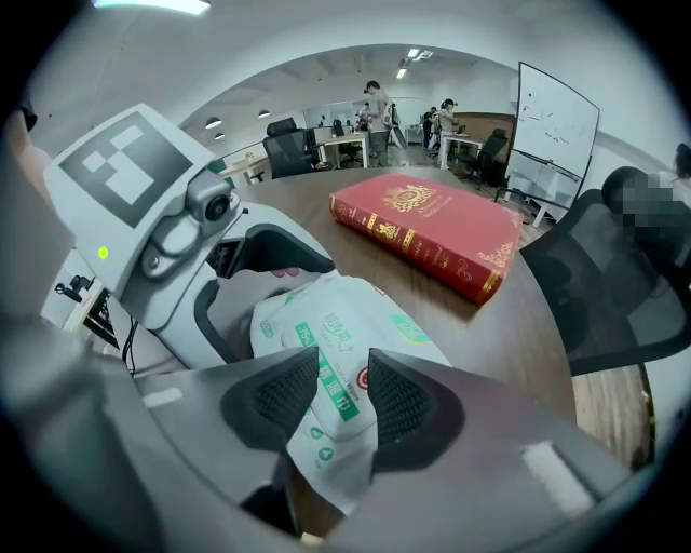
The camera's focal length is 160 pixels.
the point at column 263, row 312 depth: 14.6 cm.
farther object (the point at column 460, row 360 | the point at column 374, row 374): The point at column 460, row 360.
the point at column 239, row 216 distance to camera: 11.0 cm.
the point at column 235, row 351 depth: 15.2 cm.
the point at column 493, row 283/the point at column 387, row 403 closer to camera: The point at column 387, row 403.
the point at column 387, row 403 to the point at column 493, row 283 dist: 13.8 cm.
Euclidean distance the point at column 460, row 360 to the point at column 263, row 312: 18.9 cm.
